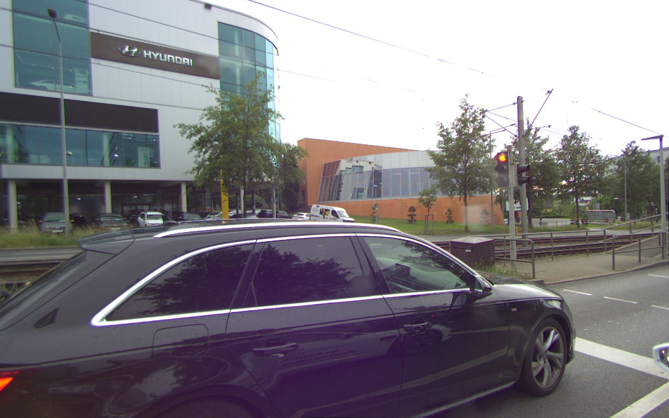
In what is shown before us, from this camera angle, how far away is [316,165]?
64.5m

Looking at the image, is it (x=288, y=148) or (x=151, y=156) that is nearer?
(x=288, y=148)

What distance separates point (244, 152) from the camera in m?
23.3

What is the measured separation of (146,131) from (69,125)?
542 centimetres

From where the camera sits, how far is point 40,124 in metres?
26.6

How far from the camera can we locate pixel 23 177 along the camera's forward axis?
29.9 metres

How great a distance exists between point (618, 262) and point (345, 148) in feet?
197

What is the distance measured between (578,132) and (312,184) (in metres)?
42.2

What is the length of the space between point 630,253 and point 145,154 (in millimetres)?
33696

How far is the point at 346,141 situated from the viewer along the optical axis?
226 ft

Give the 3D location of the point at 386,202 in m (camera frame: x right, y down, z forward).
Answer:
(7.75, -1.43, 53.94)

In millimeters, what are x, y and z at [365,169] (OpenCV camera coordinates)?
(4763, -6675, 57066)

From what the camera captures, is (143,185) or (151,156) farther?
(143,185)

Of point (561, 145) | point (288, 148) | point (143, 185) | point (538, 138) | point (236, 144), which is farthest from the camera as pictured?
point (561, 145)

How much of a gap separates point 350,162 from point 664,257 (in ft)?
162

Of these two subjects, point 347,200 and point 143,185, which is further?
point 347,200

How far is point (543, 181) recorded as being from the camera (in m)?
40.8

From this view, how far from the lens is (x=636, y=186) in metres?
58.0

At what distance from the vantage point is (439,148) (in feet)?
125

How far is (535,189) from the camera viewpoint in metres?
42.0

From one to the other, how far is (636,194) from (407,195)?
41660 millimetres

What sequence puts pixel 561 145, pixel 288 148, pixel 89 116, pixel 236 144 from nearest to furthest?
pixel 236 144, pixel 288 148, pixel 89 116, pixel 561 145

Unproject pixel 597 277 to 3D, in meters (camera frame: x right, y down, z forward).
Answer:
(6.25, 1.51, 8.22)
